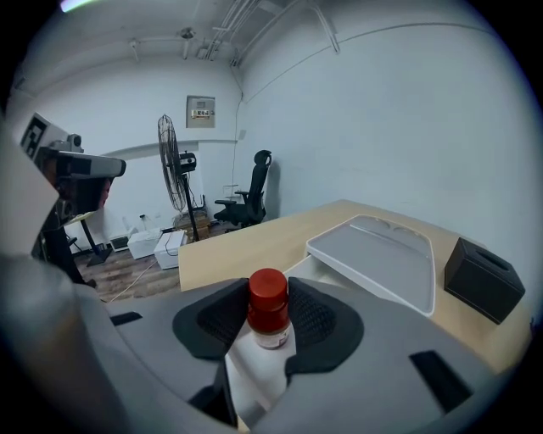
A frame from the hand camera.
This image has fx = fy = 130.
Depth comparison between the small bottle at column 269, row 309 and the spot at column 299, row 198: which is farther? the spot at column 299, row 198
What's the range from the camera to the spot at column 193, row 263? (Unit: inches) 10.3in
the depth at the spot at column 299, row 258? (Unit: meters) 0.286m
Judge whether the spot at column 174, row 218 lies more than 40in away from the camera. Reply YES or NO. YES
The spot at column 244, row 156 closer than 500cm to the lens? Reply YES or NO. YES
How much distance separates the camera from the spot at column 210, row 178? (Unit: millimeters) 1974mm
